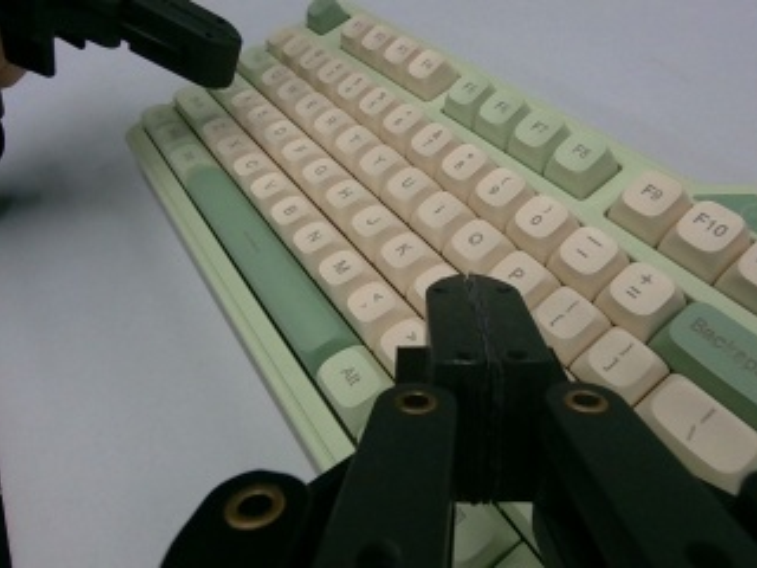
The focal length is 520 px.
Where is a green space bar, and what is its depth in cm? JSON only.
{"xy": [313, 327], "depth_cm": 15.8}
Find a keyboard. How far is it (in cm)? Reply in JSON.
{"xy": [358, 176], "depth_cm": 19.9}
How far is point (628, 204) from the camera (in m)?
0.153
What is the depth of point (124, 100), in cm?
33.1
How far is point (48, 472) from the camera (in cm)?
17.6
